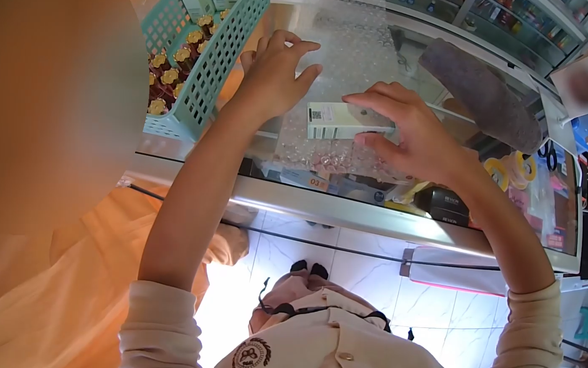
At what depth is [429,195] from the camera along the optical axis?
0.419 m

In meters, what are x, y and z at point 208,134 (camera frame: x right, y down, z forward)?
(-0.086, -0.050, 0.246)

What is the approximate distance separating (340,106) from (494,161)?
1.443 ft

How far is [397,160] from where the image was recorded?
0.239 meters

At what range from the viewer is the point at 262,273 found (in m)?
1.211

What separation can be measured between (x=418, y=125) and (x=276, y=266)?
112.3 centimetres

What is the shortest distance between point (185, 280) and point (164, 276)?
2.4 centimetres

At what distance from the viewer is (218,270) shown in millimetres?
1098

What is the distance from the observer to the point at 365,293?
118.8 cm

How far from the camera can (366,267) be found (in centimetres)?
123.2

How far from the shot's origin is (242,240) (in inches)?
46.88

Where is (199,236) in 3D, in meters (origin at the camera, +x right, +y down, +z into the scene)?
(-0.095, 0.051, 0.242)

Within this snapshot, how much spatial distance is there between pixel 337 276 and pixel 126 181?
1.120m

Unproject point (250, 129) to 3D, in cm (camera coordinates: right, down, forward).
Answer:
(-4.3, -5.4, 25.0)

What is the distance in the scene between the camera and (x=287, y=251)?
125.1cm

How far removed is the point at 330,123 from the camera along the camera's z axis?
0.850 feet
